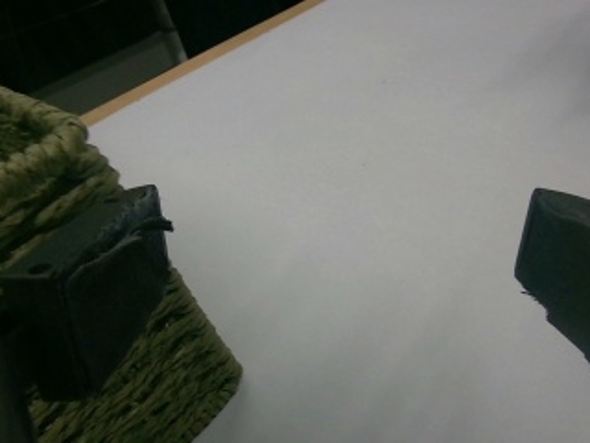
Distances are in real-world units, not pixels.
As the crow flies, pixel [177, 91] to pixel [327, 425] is 37.6cm.
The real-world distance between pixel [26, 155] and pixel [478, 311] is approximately 16.3cm.
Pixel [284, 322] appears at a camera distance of 18.1cm.
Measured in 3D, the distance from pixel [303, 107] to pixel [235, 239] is 15.6cm.
